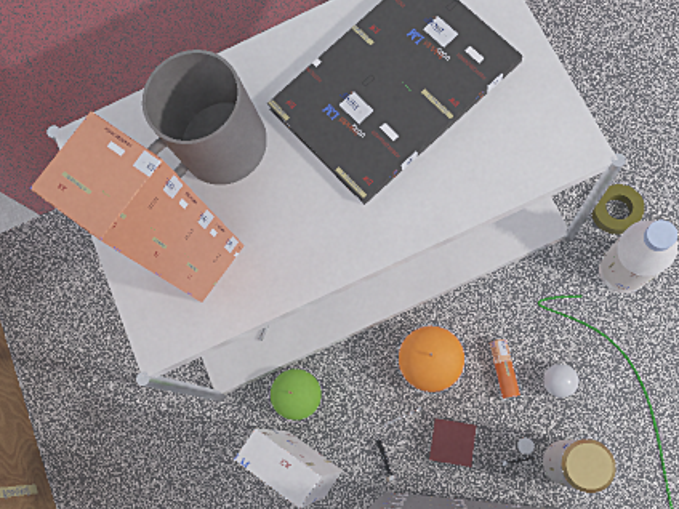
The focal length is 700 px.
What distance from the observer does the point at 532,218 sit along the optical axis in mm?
883

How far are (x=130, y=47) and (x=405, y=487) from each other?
2.303 feet

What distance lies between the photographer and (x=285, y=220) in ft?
2.228

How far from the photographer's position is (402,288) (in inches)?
34.67

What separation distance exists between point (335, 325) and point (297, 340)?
0.170 ft

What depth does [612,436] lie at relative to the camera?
0.817 metres

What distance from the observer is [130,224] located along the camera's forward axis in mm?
487

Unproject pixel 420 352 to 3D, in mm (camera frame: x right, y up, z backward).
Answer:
(93, -114, -803)

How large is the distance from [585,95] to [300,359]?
1.670 feet

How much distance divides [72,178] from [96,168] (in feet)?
0.058

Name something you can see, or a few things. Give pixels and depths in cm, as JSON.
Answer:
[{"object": "can", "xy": [580, 464], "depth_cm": 69.0}, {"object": "book", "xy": [394, 84], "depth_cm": 68.8}]

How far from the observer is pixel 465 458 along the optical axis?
0.829 m

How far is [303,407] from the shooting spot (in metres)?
0.824

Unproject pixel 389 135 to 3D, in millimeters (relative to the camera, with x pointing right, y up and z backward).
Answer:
(48, 113, -675)

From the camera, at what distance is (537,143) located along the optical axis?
66.6cm
